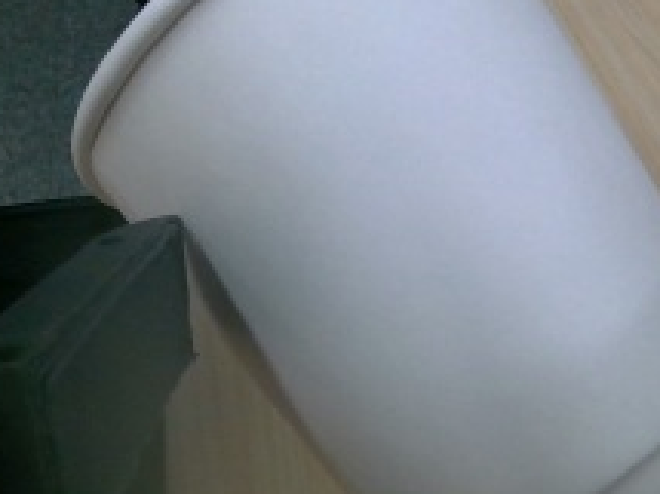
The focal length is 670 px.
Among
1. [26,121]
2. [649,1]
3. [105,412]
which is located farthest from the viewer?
[26,121]

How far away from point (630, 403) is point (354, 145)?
0.049 meters

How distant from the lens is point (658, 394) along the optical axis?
0.261 feet

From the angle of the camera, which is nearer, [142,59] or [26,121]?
[142,59]

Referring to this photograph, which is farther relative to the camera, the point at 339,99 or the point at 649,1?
the point at 649,1

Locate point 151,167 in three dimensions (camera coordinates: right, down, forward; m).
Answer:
(-0.023, -0.011, 0.092)

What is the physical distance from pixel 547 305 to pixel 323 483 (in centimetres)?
13.4

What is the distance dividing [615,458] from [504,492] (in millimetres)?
14

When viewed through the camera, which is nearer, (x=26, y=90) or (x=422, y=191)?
(x=422, y=191)

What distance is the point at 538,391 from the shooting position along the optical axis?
7.9 cm

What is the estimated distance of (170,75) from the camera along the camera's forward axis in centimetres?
8.6

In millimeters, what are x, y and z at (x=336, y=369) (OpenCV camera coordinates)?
(1, 16, 87)

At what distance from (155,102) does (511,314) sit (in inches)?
2.06

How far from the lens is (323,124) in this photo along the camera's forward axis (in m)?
0.093

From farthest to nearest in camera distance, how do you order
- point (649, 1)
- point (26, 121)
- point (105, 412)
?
1. point (26, 121)
2. point (649, 1)
3. point (105, 412)

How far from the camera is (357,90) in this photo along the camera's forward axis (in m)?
0.092

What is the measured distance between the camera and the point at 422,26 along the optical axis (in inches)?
3.69

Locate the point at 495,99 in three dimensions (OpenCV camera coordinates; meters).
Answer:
(0.025, -0.022, 0.096)

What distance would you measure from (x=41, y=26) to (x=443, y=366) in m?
1.478

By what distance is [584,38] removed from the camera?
0.978ft

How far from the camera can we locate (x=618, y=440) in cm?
7.8

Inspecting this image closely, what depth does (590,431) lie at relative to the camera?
0.256 feet
